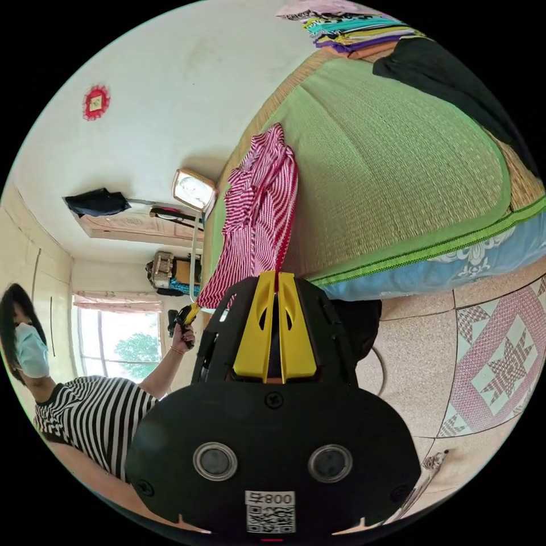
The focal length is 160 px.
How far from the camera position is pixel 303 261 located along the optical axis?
0.818 ft

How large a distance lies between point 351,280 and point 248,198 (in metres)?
0.381

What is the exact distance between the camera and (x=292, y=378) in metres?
0.059

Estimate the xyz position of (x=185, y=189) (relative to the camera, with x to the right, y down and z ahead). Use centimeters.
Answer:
(-56.6, -58.0, 85.8)

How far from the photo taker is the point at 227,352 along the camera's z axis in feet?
0.212

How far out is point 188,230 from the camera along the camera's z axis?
1.492 m

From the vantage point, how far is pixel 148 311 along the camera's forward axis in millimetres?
1924

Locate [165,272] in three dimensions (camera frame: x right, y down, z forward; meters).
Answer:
(-1.307, -0.065, 1.717)

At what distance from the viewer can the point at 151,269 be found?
69.66 inches

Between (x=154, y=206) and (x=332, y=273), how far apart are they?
1.401 metres

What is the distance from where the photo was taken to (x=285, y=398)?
0.148 feet

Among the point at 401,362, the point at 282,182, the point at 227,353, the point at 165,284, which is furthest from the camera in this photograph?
the point at 165,284

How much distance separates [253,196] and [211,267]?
477mm

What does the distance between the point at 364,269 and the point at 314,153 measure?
23.4 centimetres

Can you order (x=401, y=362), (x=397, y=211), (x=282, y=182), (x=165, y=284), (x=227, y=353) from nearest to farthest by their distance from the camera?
(x=227, y=353) → (x=397, y=211) → (x=282, y=182) → (x=401, y=362) → (x=165, y=284)

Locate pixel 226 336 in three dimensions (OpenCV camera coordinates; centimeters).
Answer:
(-2.2, 2.8, 7.1)

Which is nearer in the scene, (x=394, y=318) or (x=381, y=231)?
(x=381, y=231)

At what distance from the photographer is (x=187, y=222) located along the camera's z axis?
118.8 cm

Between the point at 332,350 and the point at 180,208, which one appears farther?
the point at 180,208

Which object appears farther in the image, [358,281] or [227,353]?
[358,281]

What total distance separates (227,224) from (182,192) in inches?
25.43

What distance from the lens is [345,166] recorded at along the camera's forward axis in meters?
0.184

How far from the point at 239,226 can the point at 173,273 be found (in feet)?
5.849
